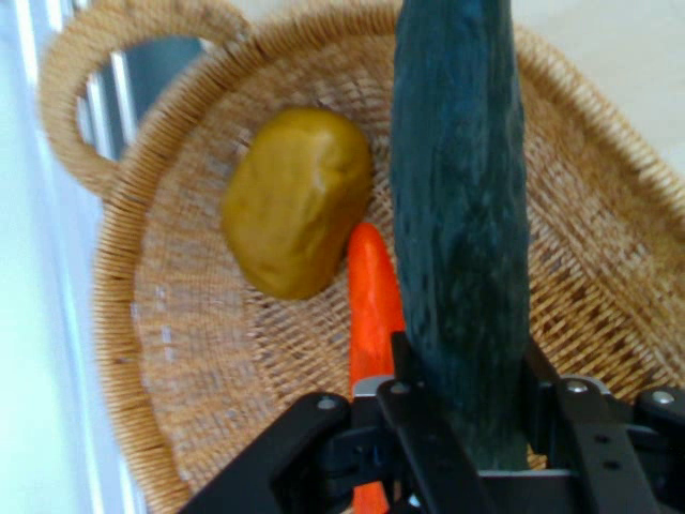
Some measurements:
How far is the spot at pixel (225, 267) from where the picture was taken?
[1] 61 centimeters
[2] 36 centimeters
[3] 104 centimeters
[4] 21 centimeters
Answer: 2
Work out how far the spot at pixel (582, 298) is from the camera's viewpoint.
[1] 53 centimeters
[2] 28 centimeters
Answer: 2
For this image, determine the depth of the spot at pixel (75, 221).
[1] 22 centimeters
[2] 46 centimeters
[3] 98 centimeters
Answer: 2
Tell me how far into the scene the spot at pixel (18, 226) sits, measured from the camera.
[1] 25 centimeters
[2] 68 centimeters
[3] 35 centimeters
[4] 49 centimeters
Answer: 4
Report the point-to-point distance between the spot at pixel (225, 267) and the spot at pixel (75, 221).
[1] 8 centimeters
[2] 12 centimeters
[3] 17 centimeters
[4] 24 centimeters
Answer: 3
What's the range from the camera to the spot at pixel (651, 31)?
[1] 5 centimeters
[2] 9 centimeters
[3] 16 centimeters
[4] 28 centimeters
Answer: 4
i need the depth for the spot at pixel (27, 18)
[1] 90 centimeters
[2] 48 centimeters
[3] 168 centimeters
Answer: 2
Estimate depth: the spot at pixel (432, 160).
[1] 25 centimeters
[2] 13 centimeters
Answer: 2
